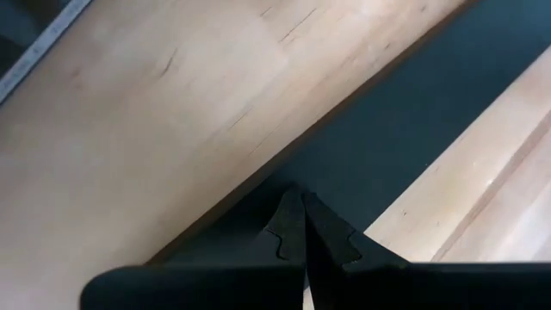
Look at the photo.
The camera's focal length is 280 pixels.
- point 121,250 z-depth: 9.6 centimeters
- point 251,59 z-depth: 9.8 centimeters
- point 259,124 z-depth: 10.4 centimeters
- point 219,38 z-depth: 9.3 centimeters
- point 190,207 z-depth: 10.2 centimeters
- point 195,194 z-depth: 10.1 centimeters
